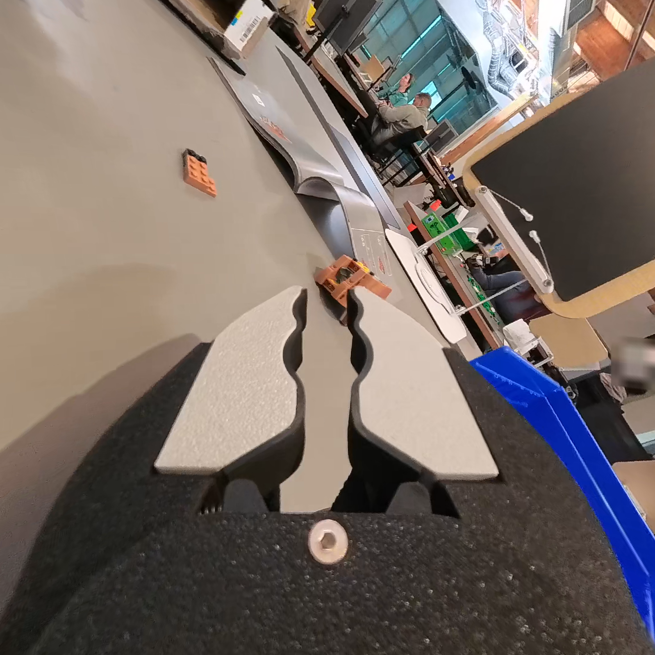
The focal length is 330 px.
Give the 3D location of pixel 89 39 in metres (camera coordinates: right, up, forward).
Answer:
(-0.169, 0.206, 0.225)

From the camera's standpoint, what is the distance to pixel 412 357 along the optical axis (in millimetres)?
93

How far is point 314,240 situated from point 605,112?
1.877ft

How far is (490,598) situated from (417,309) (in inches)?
18.42

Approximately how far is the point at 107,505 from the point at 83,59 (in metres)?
0.288

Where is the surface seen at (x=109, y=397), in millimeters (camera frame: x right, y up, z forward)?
(-86, -27, 132)

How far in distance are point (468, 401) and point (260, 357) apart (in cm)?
5.4

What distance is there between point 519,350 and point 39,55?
2103 millimetres

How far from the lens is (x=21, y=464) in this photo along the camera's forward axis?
10.5 centimetres

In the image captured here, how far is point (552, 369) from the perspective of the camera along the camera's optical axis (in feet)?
6.679

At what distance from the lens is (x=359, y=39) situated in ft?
11.191

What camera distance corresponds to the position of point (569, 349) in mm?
1688

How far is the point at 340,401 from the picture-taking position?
0.798 feet

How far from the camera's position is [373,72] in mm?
4201

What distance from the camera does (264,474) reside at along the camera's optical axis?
0.234 ft

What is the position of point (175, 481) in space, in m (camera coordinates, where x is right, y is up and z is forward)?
(-0.028, -0.028, 0.063)

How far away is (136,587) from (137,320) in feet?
0.433

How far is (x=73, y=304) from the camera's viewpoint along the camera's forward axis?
0.138 metres
